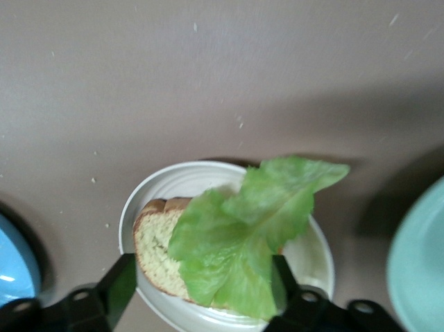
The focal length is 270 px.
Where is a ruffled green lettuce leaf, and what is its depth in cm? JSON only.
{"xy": [242, 236], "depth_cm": 18.2}
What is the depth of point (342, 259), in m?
0.227
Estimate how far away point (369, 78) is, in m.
0.183
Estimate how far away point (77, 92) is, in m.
0.257
